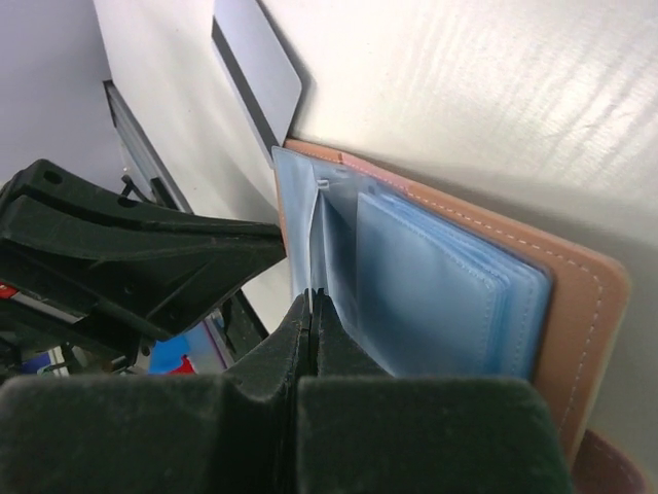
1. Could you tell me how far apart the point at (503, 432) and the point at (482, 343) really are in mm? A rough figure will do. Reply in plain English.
The Euclidean distance from the point at (503, 432) to the point at (482, 343) measures 64 millimetres.
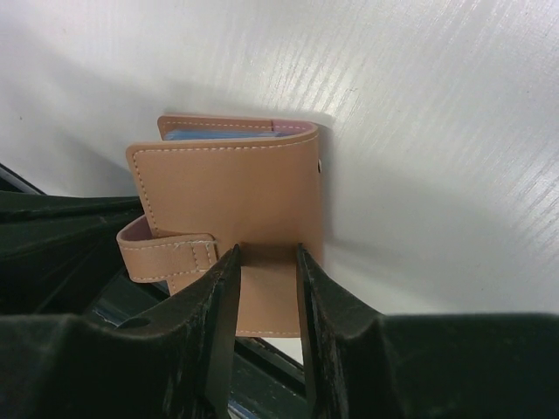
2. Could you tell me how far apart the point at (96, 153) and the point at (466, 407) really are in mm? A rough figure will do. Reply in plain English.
The Euclidean distance from the point at (96, 153) to the point at (466, 407) measures 218 millimetres.
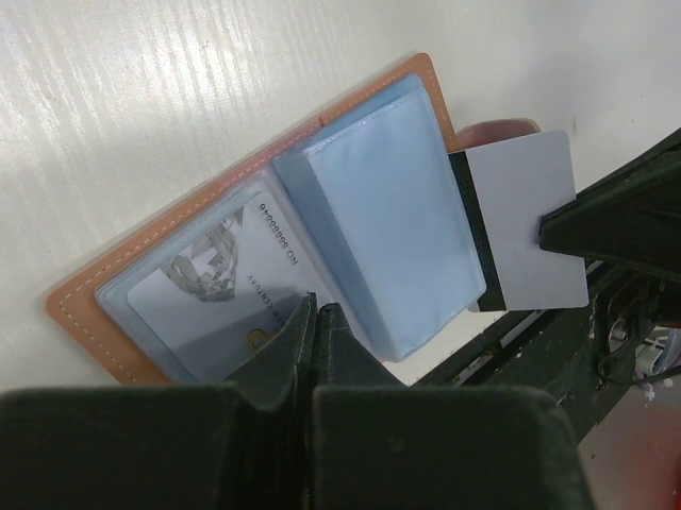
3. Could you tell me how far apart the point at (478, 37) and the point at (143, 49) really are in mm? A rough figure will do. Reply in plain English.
The Euclidean distance from the point at (478, 37) to the point at (143, 49) measures 146 millimetres.
